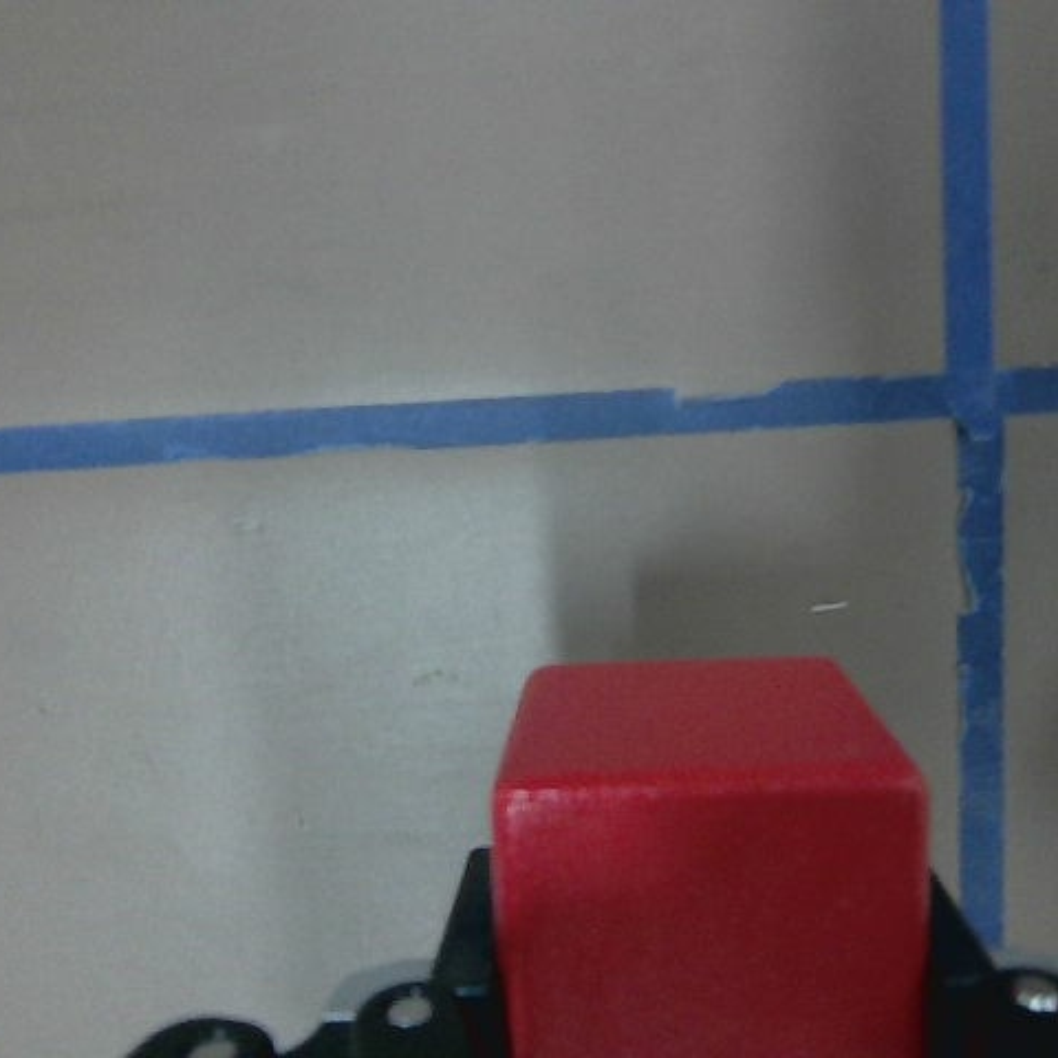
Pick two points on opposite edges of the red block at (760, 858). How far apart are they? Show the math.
Physical span ≈ 5.2 cm
Endpoints: (494, 858), (926, 858)
Span in pixels = 926 − 494 = 432 px
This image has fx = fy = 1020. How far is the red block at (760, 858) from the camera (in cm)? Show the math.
Distance from the camera = focal length × physical span ÷ span in pixels = 1020 × 5.2 ÷ 432 = 12.3 cm
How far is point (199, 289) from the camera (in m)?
0.220
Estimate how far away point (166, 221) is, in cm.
21.8
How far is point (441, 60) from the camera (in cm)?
21.3
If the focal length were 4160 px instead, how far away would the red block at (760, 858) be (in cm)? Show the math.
Distance from the camera = focal length × physical span ÷ span in pixels = 4160 × 5.2 ÷ 432 = 50.1 cm
